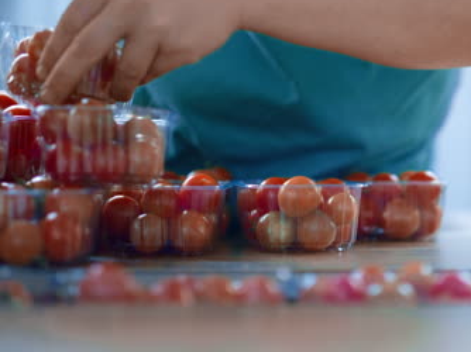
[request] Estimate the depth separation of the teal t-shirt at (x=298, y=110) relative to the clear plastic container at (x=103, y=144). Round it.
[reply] 17 in
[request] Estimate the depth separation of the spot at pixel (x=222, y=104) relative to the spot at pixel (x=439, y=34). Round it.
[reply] 12 in
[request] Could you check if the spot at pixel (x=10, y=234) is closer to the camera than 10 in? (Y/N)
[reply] N
